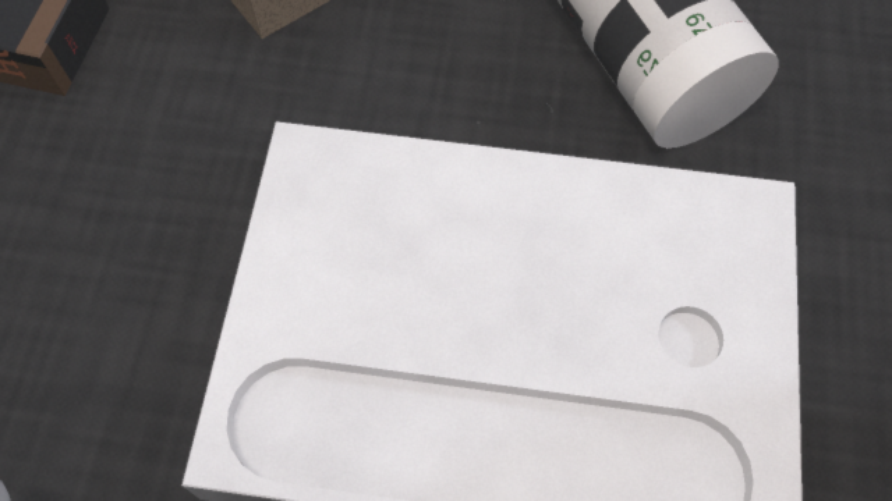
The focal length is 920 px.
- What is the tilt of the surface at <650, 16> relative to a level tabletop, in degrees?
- 33°
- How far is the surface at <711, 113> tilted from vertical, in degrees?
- 0°
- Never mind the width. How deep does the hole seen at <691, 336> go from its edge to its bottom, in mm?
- 6 mm
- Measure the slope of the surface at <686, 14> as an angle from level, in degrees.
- 10°
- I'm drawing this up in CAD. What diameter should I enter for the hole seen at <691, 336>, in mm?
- 21 mm
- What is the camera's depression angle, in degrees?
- 65°
